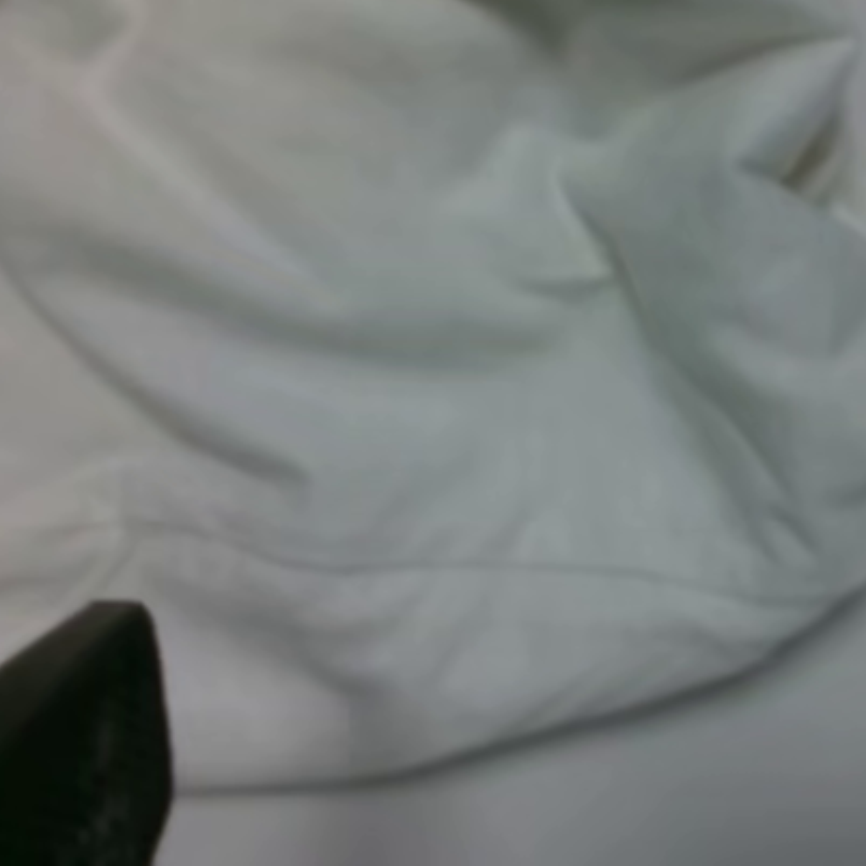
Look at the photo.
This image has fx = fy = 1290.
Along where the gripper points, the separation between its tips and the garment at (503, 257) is 0.078 m.
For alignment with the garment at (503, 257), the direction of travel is left.
